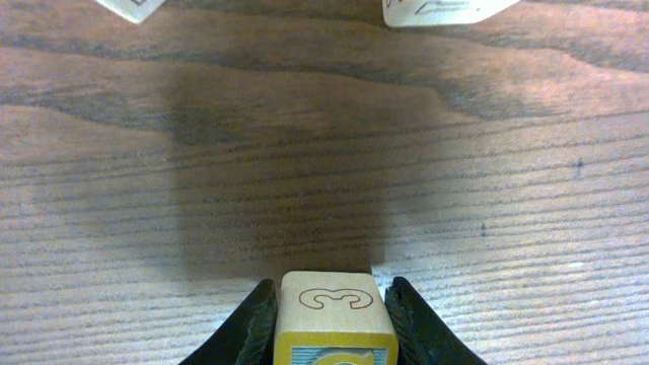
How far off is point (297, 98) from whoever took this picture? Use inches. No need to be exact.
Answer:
4 in.
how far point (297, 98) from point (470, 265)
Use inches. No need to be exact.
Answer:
3 in.
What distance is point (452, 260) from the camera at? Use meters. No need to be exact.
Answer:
0.11 m.
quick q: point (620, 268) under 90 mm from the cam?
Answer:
No.
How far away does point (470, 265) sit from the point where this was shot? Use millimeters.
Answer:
111 mm.
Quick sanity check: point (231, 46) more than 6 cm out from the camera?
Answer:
Yes.
